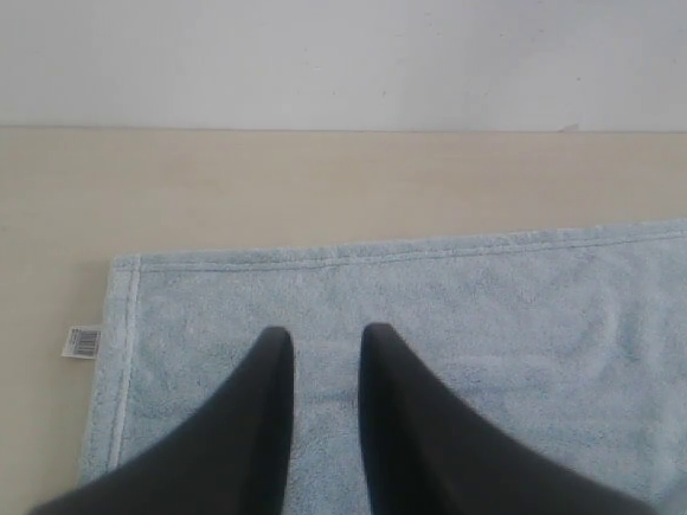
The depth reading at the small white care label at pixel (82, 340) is 401 millimeters.
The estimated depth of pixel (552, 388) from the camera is 400 millimeters.
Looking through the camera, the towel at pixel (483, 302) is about 449 millimeters away.
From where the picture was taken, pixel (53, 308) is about 419 millimeters away.
